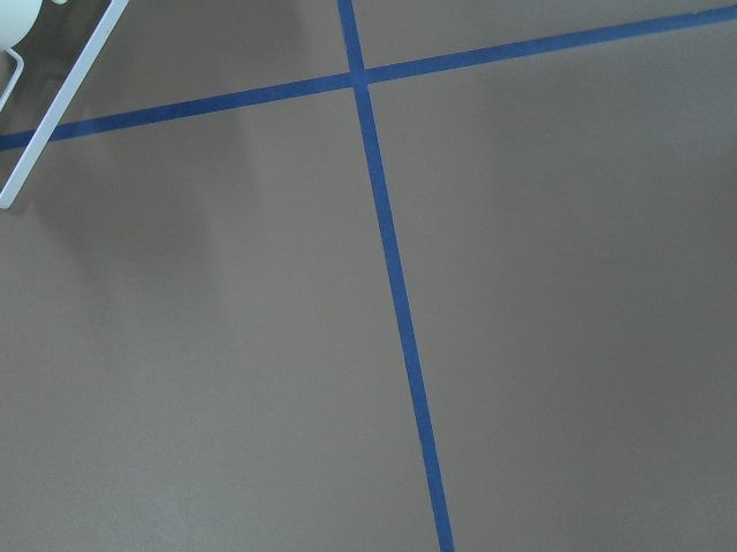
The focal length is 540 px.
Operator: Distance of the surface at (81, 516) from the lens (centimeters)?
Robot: 36
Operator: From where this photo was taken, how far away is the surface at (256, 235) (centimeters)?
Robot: 36
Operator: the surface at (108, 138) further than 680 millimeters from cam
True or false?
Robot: False
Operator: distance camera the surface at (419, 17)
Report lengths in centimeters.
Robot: 36
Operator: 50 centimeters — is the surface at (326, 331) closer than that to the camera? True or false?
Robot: True
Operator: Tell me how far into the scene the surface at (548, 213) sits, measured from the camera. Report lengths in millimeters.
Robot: 367
